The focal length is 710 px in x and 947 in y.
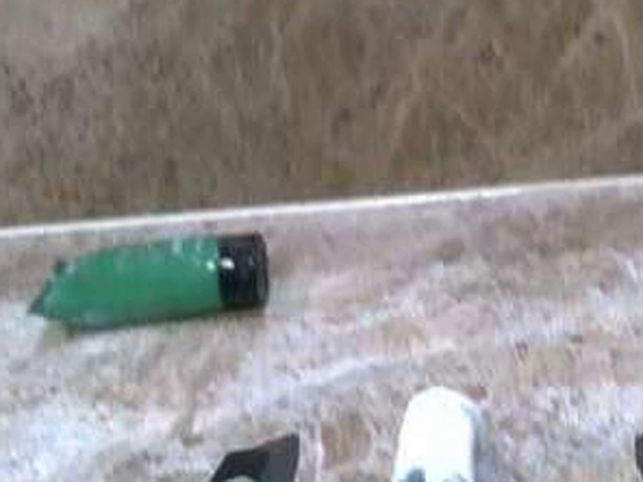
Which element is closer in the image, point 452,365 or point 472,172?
point 452,365

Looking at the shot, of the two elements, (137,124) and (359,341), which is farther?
(137,124)

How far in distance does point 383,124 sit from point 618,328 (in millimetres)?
139

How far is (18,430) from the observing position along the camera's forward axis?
0.296 m

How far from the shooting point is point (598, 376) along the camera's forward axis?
265 mm

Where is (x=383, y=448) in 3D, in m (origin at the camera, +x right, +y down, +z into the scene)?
(0.023, 0.057, 0.258)

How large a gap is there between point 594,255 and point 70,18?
26.0 cm

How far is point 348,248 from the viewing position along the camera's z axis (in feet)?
1.141

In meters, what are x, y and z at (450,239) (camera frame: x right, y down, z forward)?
(0.063, 0.000, 0.339)

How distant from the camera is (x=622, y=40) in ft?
1.069

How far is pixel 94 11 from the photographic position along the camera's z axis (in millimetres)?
350

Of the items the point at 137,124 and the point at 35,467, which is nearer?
the point at 35,467

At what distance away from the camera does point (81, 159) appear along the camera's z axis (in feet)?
1.249

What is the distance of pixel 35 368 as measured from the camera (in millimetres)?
321

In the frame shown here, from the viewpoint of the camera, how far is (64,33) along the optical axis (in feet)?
1.169

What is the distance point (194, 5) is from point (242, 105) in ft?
0.137

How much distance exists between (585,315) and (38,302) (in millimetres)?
236

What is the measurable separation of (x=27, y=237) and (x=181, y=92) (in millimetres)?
104

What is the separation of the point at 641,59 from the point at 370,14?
0.135m

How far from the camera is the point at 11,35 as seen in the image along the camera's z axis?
359mm

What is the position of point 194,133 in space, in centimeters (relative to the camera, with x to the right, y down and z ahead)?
(-6.2, -4.1, 36.9)
